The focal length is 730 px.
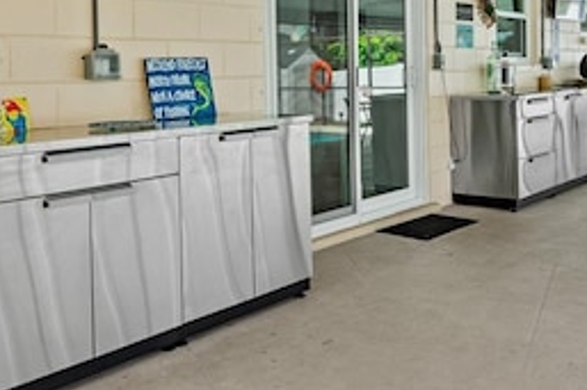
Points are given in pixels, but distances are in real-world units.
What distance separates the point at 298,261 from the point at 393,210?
2.13 m

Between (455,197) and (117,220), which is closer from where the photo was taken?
(117,220)

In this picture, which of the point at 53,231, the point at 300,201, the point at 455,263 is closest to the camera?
the point at 53,231

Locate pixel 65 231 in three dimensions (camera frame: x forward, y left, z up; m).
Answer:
(2.85, 0.87, -0.13)

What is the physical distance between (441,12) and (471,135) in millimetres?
1120

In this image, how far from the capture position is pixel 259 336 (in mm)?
3536

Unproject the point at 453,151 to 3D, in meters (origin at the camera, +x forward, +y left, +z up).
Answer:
(6.62, -1.45, 0.41)

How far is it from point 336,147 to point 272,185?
5.69 ft

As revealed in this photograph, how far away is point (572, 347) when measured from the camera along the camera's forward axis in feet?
10.8

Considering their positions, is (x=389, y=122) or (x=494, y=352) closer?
(x=494, y=352)

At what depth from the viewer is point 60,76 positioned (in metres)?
3.51

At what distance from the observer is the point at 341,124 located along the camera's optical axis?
17.9 ft

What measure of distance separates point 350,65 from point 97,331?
3.13 m

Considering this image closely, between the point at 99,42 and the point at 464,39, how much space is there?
4.01 metres

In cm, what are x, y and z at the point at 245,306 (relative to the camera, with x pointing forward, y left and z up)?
(375, 24, -55)

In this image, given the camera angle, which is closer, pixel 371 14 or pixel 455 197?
pixel 371 14

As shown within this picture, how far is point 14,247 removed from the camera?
270cm

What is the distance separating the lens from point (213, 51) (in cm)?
428

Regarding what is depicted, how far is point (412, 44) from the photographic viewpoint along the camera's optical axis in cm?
610

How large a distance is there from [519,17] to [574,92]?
1.04m

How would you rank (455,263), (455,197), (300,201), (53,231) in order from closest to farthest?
1. (53,231)
2. (300,201)
3. (455,263)
4. (455,197)

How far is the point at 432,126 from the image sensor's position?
20.7ft

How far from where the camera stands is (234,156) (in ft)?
11.7
